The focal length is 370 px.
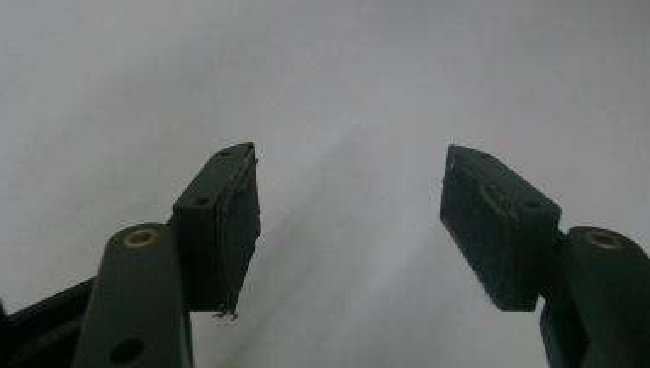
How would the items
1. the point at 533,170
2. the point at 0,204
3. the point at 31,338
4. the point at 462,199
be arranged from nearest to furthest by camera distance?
the point at 31,338 → the point at 462,199 → the point at 0,204 → the point at 533,170

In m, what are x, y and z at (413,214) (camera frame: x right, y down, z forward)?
(0.037, 0.013, 0.154)

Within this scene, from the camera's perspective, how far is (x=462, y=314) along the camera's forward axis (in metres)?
0.144

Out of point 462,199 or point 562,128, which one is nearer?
point 462,199

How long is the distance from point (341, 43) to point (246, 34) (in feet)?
0.147

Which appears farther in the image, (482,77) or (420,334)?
(482,77)

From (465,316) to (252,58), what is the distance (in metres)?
0.142

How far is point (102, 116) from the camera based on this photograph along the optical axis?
148 mm

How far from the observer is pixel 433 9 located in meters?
0.191

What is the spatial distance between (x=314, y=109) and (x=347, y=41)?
0.136 feet

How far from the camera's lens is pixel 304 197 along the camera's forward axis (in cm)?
15.0

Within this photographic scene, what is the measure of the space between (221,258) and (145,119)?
9.9cm

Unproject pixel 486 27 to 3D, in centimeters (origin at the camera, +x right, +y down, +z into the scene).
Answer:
(8.5, -8.3, 19.2)

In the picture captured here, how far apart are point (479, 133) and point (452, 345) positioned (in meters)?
0.094

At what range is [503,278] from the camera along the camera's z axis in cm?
8.1

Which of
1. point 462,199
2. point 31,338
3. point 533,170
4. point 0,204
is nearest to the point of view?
point 31,338

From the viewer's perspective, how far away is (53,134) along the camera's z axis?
0.470ft

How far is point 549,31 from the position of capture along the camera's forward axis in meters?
0.197

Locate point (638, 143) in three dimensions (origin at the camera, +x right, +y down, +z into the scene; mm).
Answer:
(158, -20, 182)

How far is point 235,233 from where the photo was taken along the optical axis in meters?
0.087

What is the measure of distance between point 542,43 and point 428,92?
7.7 centimetres

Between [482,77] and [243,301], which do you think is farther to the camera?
[482,77]

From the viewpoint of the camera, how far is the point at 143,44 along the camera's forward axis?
0.528ft
